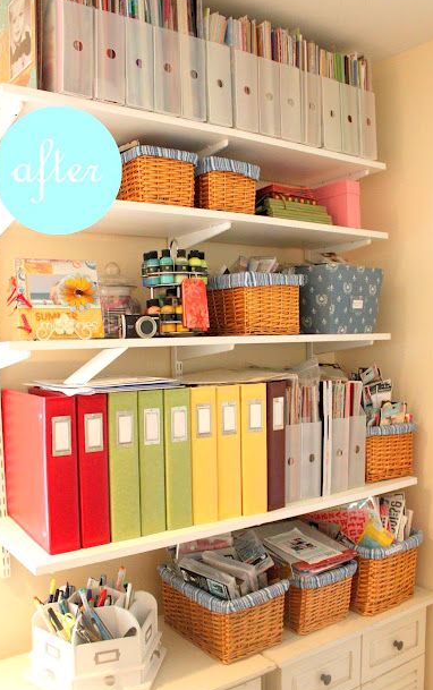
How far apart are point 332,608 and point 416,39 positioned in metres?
1.79

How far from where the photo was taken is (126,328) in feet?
5.27

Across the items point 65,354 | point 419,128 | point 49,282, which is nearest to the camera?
point 49,282

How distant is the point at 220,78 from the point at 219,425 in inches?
36.1

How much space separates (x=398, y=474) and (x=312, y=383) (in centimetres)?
47

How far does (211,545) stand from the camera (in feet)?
6.11

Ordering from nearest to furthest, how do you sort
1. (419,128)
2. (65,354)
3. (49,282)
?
(49,282)
(65,354)
(419,128)

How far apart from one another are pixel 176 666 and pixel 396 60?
2.00 metres

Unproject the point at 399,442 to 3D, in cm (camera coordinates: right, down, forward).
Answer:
(59, 31, 206)

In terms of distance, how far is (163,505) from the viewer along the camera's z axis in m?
1.59

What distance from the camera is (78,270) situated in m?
1.52

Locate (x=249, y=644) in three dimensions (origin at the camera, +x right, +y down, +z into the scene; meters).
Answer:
(0.09, 0.78, 1.68)

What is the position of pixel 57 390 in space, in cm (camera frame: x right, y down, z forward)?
(-37, 11, 150)

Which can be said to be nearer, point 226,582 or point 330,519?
point 226,582

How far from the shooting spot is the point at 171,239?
1.94 metres

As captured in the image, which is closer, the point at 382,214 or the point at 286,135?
the point at 286,135

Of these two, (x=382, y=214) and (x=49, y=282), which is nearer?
(x=49, y=282)

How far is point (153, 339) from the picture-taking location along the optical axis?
1.58 meters

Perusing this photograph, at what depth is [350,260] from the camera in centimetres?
238

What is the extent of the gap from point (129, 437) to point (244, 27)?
3.77ft

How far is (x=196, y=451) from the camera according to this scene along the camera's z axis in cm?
164

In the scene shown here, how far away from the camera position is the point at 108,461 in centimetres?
151

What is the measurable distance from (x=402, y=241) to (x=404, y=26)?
0.66 meters
